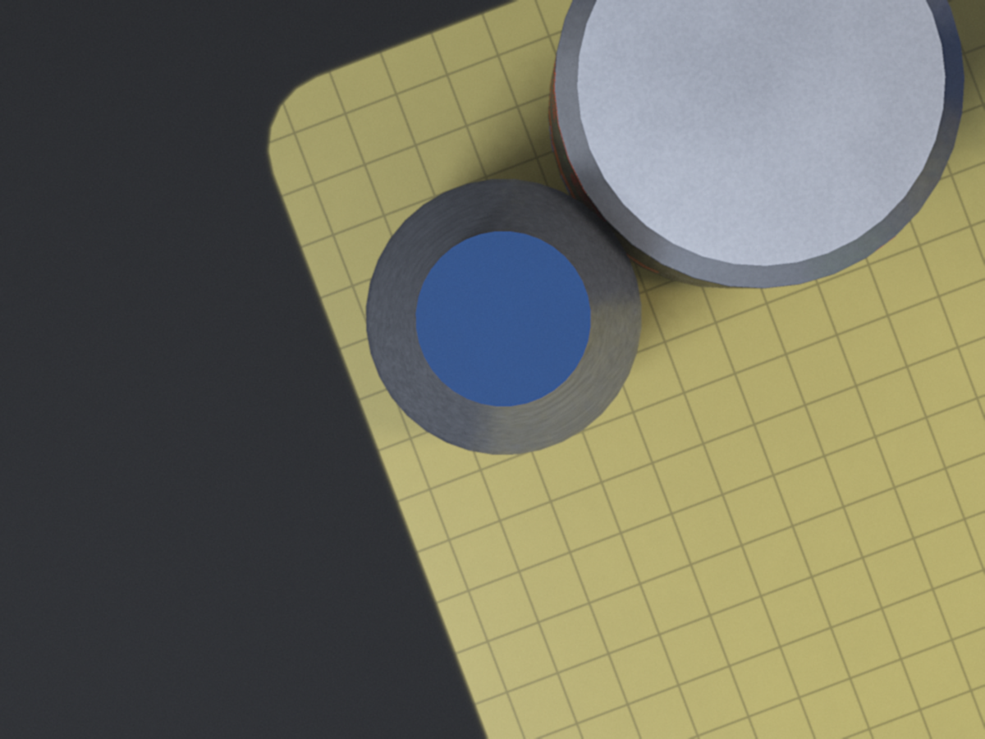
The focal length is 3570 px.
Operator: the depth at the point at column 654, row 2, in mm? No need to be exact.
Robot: 641
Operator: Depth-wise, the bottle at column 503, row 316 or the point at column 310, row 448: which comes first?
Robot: bottle at column 503, row 316
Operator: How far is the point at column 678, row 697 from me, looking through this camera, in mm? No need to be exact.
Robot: 754
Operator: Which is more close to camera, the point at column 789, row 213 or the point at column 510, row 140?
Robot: point at column 789, row 213
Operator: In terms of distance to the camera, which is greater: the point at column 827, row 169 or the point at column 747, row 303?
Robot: point at column 747, row 303
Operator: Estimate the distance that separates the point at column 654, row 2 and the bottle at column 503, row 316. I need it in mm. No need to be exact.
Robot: 70
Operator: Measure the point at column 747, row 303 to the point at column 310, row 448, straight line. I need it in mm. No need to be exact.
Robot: 835
